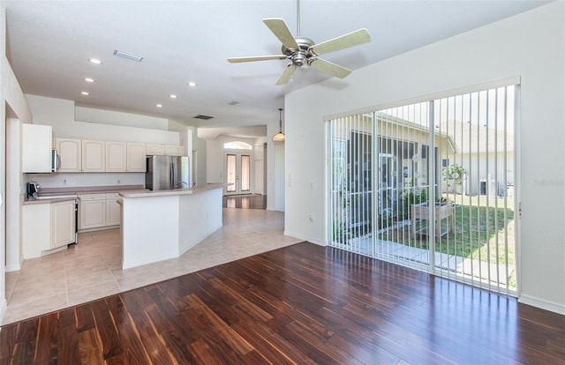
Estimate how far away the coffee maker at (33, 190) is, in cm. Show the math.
Endpoints: (32, 181), (32, 199)
Physical span: about 29.8 cm
Span in the image = 199 - 181 = 18 px
Focal length: about 250 px
Distance from the camera = focal length * physical span / span in the image = 250 * 29.8 / 18 = 413.9 cm
